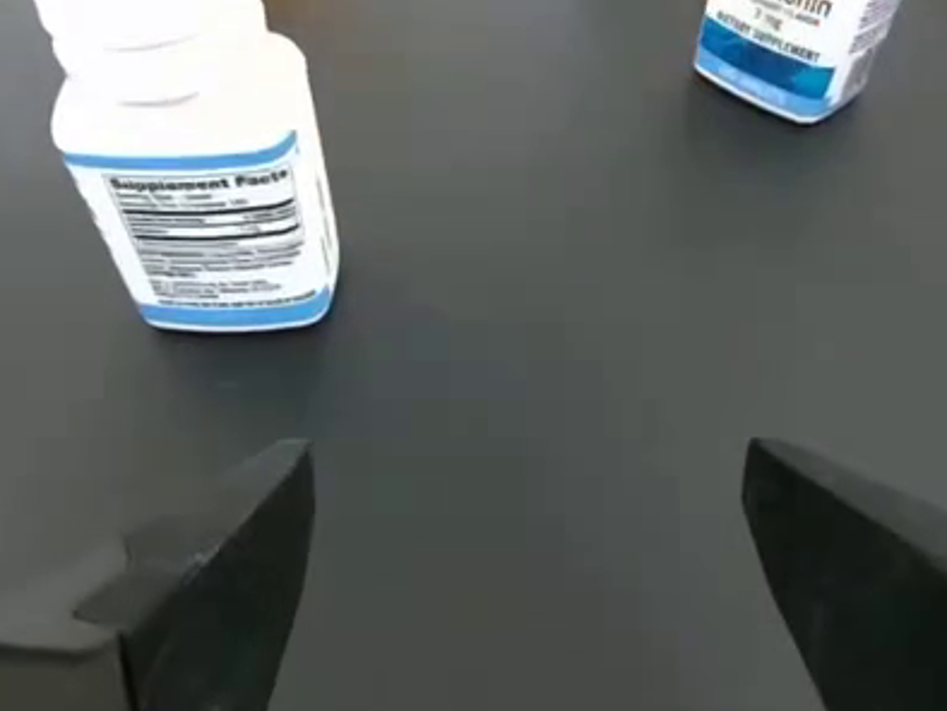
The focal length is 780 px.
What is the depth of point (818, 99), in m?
0.233
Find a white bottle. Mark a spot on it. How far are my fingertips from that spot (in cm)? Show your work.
Where the fingertips would meet: at (528, 468), depth ≈ 10.9 cm
White bottle: at (186, 114), depth ≈ 14.8 cm
Forward = object depth - fingertip depth = 14.8 - 10.9 = 3.9 cm
Right of the fingertips ≈ -6.1 cm
Down from the fingertips ≈ -6.1 cm
Total distance = sqrt(forward^2 + right^2 + down^2) = sqrt(3.9^2 + (-6.1)^2 + (-6.1)^2) = 9.5 cm
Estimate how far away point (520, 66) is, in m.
0.270
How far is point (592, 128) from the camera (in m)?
0.246
